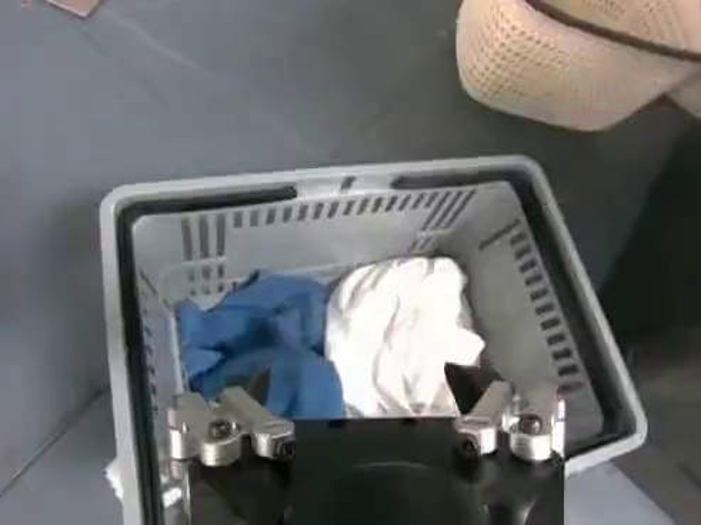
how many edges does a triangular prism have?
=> Nine: three on each triangular end plus three joining them.
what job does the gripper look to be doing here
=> It looks like it's picking up or sorting laundry, with the open jaws held over cloth in a basket.
Depth reading at the grey laundry basket at (x=570, y=328)?
=> 480 mm.
What's the 3D distance the grey laundry basket at (x=570, y=328) to point (x=413, y=177)?
=> 221 mm.
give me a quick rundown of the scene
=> A two-jaw gripper is held over a grey plastic basket with slotted sides, which has a crumpled blue cloth and a crumpled white cloth in it. The basket sits on a grey surface. Part of a beige woven-looking container with a dark rim shows at the top right.
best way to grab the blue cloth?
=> Pinch a raised fold near the middle and lift straight up slowly so it clears the basket walls and doesn't drag the white cloth along.
